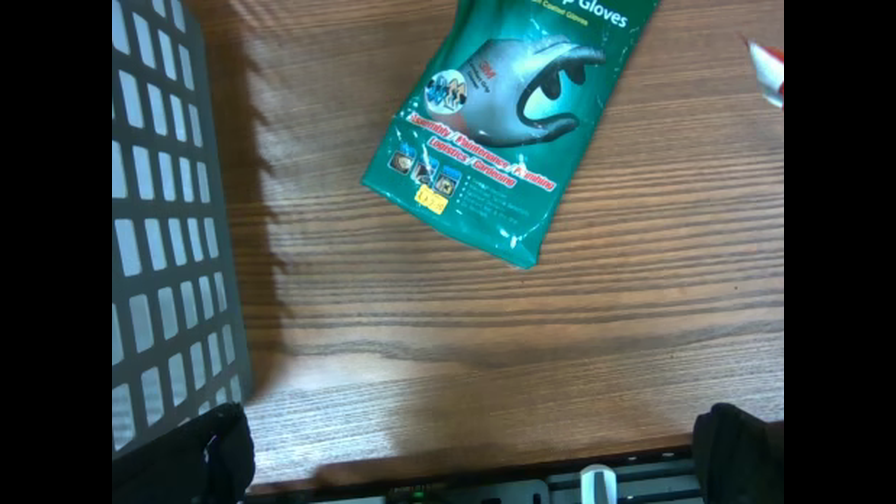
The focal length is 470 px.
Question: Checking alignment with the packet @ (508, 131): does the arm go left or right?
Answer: right

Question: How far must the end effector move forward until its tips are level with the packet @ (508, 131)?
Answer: 271 mm

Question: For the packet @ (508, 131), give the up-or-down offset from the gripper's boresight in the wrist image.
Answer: 9 mm up

